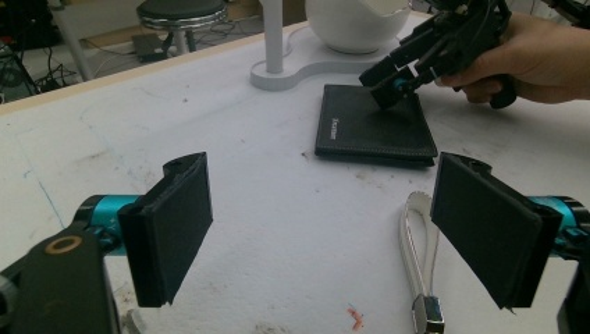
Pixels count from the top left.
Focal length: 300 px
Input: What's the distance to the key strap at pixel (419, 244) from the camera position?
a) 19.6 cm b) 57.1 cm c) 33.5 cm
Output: a
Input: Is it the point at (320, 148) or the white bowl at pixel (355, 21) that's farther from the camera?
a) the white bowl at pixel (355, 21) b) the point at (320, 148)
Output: a
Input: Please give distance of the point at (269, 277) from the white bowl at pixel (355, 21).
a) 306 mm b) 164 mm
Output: a
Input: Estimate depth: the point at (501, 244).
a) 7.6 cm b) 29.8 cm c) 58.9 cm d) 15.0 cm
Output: a
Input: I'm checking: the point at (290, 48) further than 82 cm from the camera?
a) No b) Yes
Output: a
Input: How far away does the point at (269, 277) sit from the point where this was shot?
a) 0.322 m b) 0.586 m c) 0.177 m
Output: c
